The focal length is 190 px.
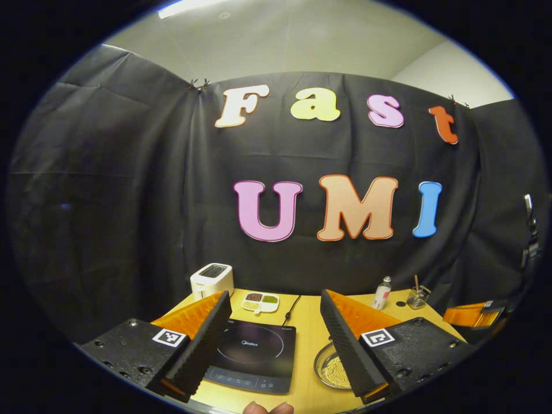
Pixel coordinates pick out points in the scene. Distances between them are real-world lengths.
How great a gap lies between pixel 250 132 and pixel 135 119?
565mm

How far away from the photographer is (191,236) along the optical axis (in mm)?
832

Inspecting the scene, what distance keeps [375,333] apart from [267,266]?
2.552 feet

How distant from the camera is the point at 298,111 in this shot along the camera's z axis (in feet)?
2.495

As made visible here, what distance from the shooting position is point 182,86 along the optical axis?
2.528 feet

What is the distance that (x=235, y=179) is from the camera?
80.7 cm

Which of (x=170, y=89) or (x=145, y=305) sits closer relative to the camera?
(x=145, y=305)

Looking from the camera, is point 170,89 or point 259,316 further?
point 170,89

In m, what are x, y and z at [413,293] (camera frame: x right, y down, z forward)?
(0.632, 0.447, 0.577)

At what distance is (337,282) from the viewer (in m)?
0.766

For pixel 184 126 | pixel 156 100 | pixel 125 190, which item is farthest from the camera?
pixel 184 126

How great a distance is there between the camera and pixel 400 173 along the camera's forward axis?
0.663m

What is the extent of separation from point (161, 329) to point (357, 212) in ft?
2.481

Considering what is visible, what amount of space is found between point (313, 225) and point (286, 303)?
1.352ft

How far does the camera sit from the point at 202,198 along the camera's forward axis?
84.4 cm

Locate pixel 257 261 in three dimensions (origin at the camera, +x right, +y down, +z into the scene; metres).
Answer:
(-0.085, 0.282, 0.804)

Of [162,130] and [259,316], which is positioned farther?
[162,130]

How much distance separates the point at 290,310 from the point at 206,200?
2.206ft

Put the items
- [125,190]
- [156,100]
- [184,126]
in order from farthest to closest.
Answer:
[184,126], [156,100], [125,190]

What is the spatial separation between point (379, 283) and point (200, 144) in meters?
1.226

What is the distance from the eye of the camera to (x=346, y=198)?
0.705m

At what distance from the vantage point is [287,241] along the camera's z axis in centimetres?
76.9

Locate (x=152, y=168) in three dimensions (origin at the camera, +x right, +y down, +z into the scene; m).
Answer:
(-0.561, -0.203, 0.681)
